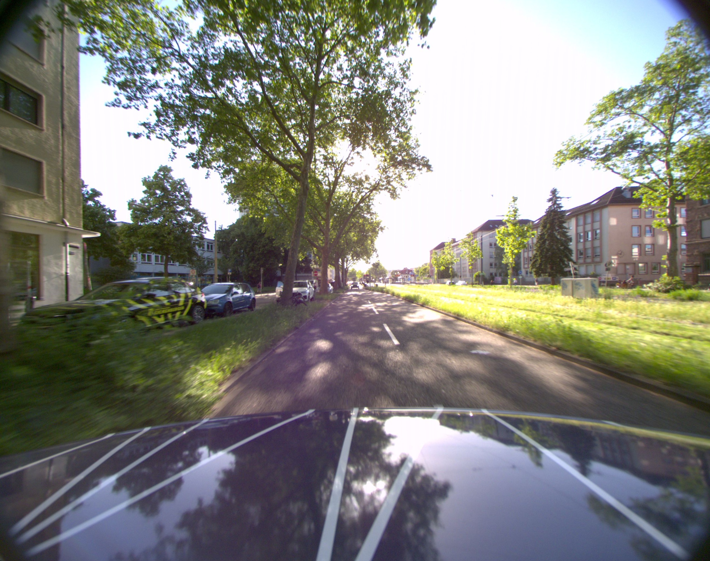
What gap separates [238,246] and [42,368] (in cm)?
4131

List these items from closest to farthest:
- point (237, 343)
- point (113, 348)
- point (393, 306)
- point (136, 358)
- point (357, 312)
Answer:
point (136, 358) → point (113, 348) → point (237, 343) → point (357, 312) → point (393, 306)

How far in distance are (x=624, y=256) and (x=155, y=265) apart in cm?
8407

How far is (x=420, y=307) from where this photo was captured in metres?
14.8

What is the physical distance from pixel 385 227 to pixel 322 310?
2663 cm

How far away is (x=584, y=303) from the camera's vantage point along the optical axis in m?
12.6

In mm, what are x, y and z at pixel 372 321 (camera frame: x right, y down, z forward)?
(681, 1560, 10208)

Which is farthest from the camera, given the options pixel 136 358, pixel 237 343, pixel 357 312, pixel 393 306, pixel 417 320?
pixel 393 306

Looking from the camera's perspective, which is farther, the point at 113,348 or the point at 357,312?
the point at 357,312

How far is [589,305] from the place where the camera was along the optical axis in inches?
481

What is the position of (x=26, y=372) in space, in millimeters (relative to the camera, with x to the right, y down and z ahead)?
(-3025, 815, 2290)

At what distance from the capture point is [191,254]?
28366mm

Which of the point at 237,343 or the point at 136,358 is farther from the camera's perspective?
the point at 237,343

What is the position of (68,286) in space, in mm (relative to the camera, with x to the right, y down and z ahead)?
(-2970, 28, 2569)

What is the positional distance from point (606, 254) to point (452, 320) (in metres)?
53.4

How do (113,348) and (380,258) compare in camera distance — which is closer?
(113,348)

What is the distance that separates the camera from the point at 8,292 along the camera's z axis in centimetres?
225

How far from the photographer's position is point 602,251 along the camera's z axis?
147 feet

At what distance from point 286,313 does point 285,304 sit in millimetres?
947

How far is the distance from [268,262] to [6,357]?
41.2 metres

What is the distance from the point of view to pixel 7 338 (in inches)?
86.6

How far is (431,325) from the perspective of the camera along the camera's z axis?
8967mm

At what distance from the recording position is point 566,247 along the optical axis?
147ft
